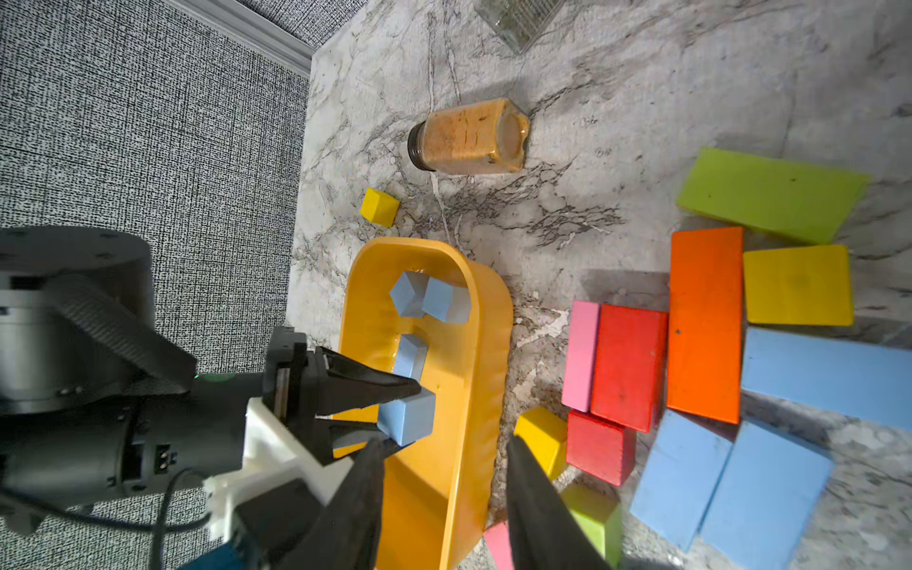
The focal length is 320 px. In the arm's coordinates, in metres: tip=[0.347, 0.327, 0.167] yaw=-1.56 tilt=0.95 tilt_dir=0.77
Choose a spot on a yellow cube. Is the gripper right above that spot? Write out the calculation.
Yellow cube: at (796, 280)
Going straight down, the gripper lands at: (598, 399)
Error right in the image ≈ 0.085 m
Error up in the image ≈ 0.056 m
Image right, in the arm's axes = (cos(yaw), sin(yaw)) = (cos(-1.56), sin(-1.56)) = (0.011, -1.000)
Image up, in the arm's axes = (-sin(yaw), cos(yaw)) = (1.000, 0.011)
Move = error right × image right + error up × image up = 0.085 × (0.011, -1.000) + 0.056 × (1.000, 0.011) = (0.057, -0.084) m
New position = tip + move = (0.347, 0.327) + (0.057, -0.084) = (0.404, 0.243) m
Distance to move = √(0.057² + (-0.084)²) = 0.102 m
Lined up (within 0.02 m)? 0.102 ≥ 0.02, so no
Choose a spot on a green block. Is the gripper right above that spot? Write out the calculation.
Green block: at (796, 200)
Going straight down, the gripper lands at: (598, 399)
Error right in the image ≈ 0.089 m
Error up in the image ≈ 0.091 m
Image right, in the arm's axes = (cos(yaw), sin(yaw)) = (cos(-1.56), sin(-1.56)) = (0.011, -1.000)
Image up, in the arm's axes = (-sin(yaw), cos(yaw)) = (1.000, 0.011)
Move = error right × image right + error up × image up = 0.089 × (0.011, -1.000) + 0.091 × (1.000, 0.011) = (0.092, -0.088) m
New position = tip + move = (0.347, 0.327) + (0.092, -0.088) = (0.439, 0.239) m
Distance to move = √(0.092² + (-0.088)²) = 0.127 m
Lined up (within 0.02 m)? 0.127 ≥ 0.02, so no
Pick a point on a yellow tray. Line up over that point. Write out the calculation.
Yellow tray: at (438, 473)
Going straight down, the gripper lands at: (598, 399)
Error right in the image ≈ -0.159 m
Error up in the image ≈ -0.085 m
Image right, in the arm's axes = (cos(yaw), sin(yaw)) = (cos(-1.56), sin(-1.56)) = (0.011, -1.000)
Image up, in the arm's axes = (-sin(yaw), cos(yaw)) = (1.000, 0.011)
Move = error right × image right + error up × image up = -0.159 × (0.011, -1.000) + (-0.085) × (1.000, 0.011) = (-0.087, 0.158) m
New position = tip + move = (0.347, 0.327) + (-0.087, 0.158) = (0.260, 0.485) m
Distance to move = √((-0.087)² + 0.158²) = 0.180 m
Lined up before the move (within 0.02 m)? 0.180 ≥ 0.02, so no
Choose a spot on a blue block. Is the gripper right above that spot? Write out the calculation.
Blue block: at (780, 373)
Going straight down, the gripper lands at: (598, 399)
Error right in the image ≈ 0.075 m
Error up in the image ≈ 0.018 m
Image right, in the arm's axes = (cos(yaw), sin(yaw)) = (cos(-1.56), sin(-1.56)) = (0.011, -1.000)
Image up, in the arm's axes = (-sin(yaw), cos(yaw)) = (1.000, 0.011)
Move = error right × image right + error up × image up = 0.075 × (0.011, -1.000) + 0.018 × (1.000, 0.011) = (0.019, -0.075) m
New position = tip + move = (0.347, 0.327) + (0.019, -0.075) = (0.366, 0.252) m
Distance to move = √(0.019² + (-0.075)²) = 0.077 m
Lined up (within 0.02 m)? 0.077 ≥ 0.02, so no
